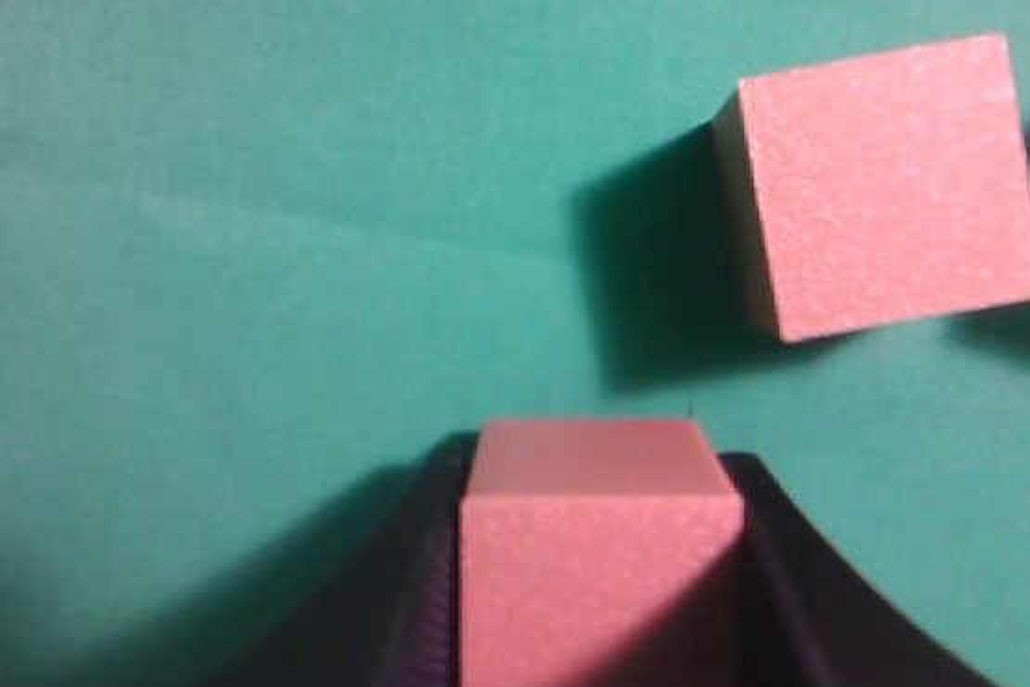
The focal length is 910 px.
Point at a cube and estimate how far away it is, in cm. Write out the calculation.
Position in the image: (876, 173)
Edge pixels: (855, 58), (900, 318)
Span in the image = √((900 - 855)² + (318 - 58)²) = 264 px
Physical span ≈ 3.0 cm
Depth = focal length × physical span / span in the image = 910 × 3.0 / 264 = 10.3 cm
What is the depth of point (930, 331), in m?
0.133
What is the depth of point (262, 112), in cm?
13.6
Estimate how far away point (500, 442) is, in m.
0.116
